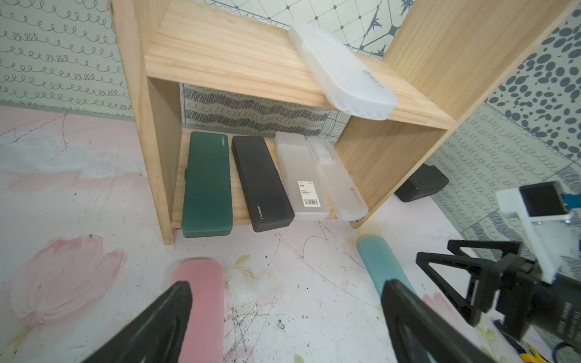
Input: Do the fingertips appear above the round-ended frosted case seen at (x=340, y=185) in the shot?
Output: no
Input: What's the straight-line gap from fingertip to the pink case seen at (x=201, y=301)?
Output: about 10.1 inches
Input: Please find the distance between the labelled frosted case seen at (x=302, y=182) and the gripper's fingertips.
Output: about 11.9 inches
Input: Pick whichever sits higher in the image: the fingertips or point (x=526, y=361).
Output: the fingertips
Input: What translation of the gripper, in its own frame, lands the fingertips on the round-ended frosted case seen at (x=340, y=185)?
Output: 4.4 inches to the right, 4.8 inches down, 12.3 inches forward
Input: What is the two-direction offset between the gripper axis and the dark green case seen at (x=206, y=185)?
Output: 5.0 inches to the left, 2.8 inches down
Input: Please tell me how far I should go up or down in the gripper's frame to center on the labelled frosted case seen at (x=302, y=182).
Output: 3.9 inches down
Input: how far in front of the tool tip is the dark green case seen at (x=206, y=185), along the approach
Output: about 8.7 inches
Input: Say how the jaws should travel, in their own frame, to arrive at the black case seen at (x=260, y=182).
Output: 1.8 inches to the left, 3.3 inches down, 10.1 inches forward
